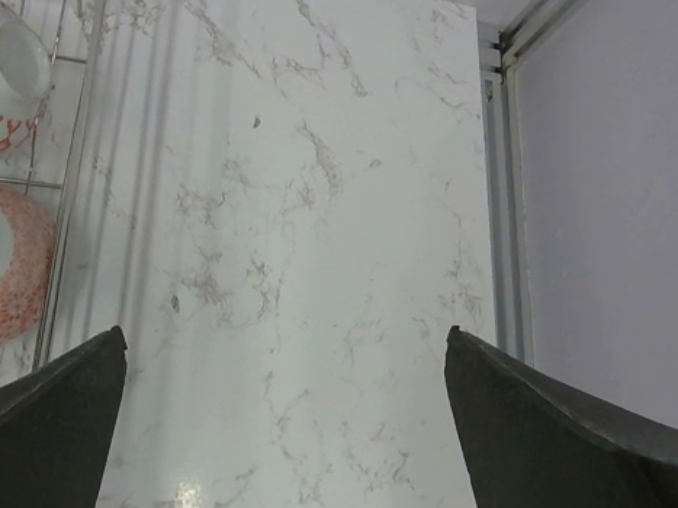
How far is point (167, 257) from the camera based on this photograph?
1.427 ft

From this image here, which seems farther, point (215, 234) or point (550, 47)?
point (550, 47)

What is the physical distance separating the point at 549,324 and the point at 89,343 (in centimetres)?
49.4

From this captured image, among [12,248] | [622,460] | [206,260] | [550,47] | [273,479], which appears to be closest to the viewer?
[622,460]

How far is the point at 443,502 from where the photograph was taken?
0.450 m

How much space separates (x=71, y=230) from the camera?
417 millimetres

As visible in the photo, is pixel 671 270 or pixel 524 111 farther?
pixel 524 111

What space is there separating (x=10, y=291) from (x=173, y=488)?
0.580ft

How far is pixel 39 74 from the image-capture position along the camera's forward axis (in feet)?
1.164

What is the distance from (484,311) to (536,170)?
175 mm

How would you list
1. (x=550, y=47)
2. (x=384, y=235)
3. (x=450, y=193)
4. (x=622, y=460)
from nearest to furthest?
(x=622, y=460) < (x=384, y=235) < (x=450, y=193) < (x=550, y=47)

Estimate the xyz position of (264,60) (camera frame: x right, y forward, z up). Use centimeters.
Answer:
(-6.7, 51.3, 17.5)

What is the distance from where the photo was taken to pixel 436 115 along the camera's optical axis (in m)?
0.556

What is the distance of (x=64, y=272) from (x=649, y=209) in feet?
1.478

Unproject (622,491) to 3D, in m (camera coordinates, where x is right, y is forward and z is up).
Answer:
(0.036, 0.074, -0.030)

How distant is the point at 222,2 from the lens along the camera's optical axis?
517 mm

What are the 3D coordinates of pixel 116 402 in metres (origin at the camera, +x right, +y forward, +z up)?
(-0.057, 0.140, -0.038)

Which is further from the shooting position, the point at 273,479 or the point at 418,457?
the point at 418,457

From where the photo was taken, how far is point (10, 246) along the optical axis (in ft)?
1.088

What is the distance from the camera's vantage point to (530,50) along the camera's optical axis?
62.6 centimetres

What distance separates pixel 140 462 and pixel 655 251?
1.356 feet

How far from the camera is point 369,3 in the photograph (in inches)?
22.41

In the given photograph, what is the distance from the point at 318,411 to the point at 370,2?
1.302 ft
